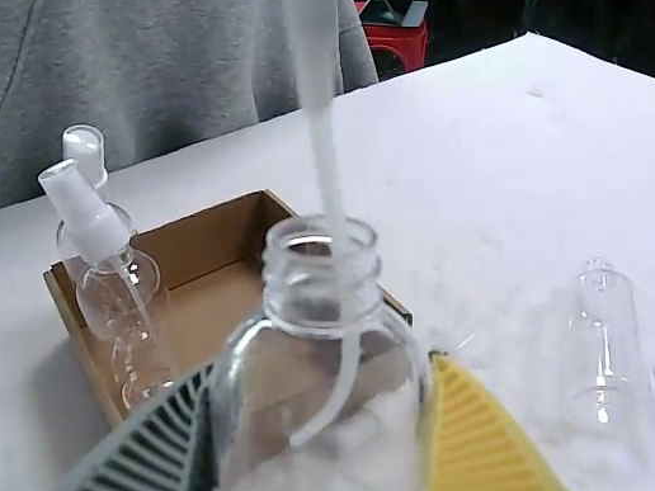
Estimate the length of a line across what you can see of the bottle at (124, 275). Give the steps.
Real size ~ 4.0 cm
Edges: (77, 291), (156, 265)
Size in pixels = sqrt((156 - 77)**2 + (291 - 265)**2) = 83 px
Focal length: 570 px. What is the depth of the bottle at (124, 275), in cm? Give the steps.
Distance = focal length * real size / size in pixels = 570 * 4.0 / 83 = 27.5 cm
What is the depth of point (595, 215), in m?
0.441
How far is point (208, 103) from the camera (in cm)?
54.9
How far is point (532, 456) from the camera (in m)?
0.088
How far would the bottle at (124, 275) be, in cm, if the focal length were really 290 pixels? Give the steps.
Distance = focal length * real size / size in pixels = 290 * 4.0 / 83 = 14.0 cm
